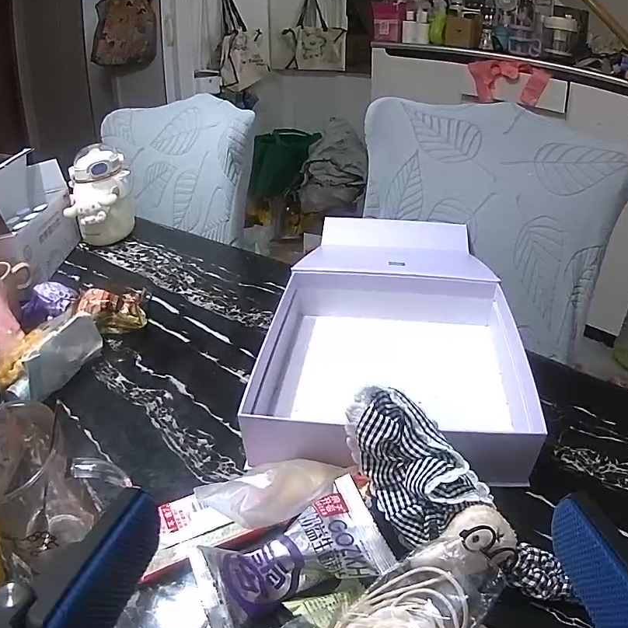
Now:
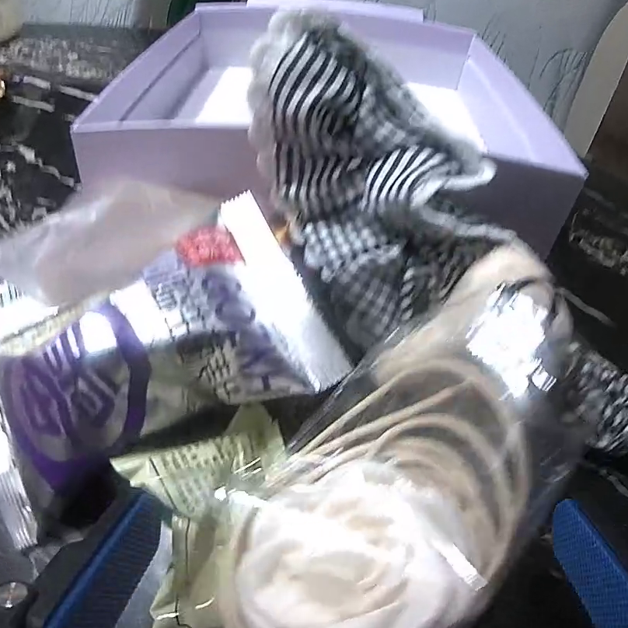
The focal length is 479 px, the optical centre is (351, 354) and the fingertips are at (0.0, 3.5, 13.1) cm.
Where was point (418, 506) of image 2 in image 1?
[418, 627]
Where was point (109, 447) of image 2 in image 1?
[281, 597]
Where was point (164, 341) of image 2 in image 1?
[311, 553]
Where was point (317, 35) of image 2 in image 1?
[379, 402]
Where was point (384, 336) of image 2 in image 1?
[415, 545]
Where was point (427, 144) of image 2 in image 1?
[435, 454]
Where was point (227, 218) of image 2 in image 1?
[339, 488]
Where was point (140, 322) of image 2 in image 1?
[300, 544]
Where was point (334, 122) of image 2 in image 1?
[389, 446]
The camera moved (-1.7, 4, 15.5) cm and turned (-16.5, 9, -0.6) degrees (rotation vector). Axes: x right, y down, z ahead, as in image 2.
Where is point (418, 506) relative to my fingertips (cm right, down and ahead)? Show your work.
Same point in image 1: (418, 627)
Lens distortion: too large to triangulate
Depth by eye ≈ 9.6 cm
Right of the camera ≈ 1.4 cm
Down from the camera ≈ 3.2 cm
From the fingertips = (right, down, depth) − fingertips = (1.4, 3.2, 9.6) − (0.0, 3.5, 13.1) = (1.4, -0.3, -3.5) cm
Between the fingers? maybe
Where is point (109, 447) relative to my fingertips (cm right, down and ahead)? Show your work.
Same point in image 1: (281, 597)
Lens distortion: too large to triangulate
Depth by eye ≈ 11.9 cm
Right of the camera ≈ -6.7 cm
Down from the camera ≈ 2.6 cm
From the fingertips = (right, down, depth) − fingertips = (-6.7, 2.6, 11.9) − (0.0, 3.5, 13.1) = (-6.7, -0.9, -1.2) cm
Between the fingers? no
